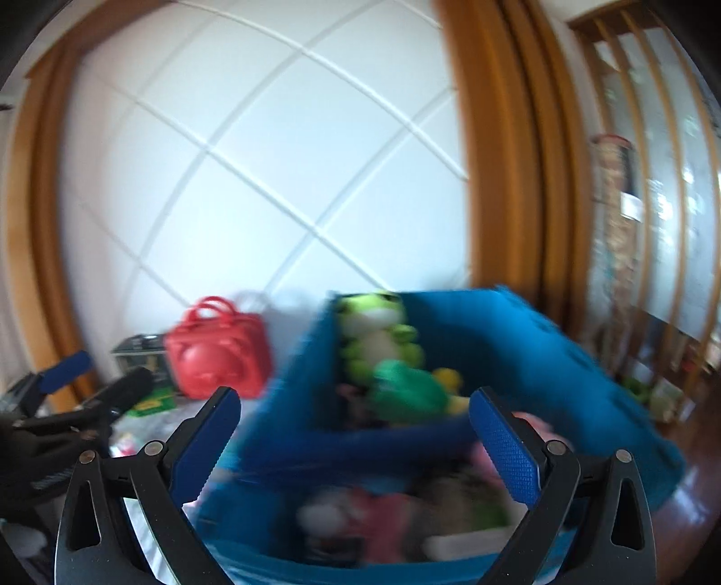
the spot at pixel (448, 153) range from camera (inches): 29.1
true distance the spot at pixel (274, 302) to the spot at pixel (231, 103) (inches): 24.4
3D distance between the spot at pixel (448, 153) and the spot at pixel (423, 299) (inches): 19.0
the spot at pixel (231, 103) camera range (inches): 23.3
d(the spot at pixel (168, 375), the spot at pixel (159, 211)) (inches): 19.5
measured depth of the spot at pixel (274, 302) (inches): 31.0
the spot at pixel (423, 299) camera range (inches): 24.7
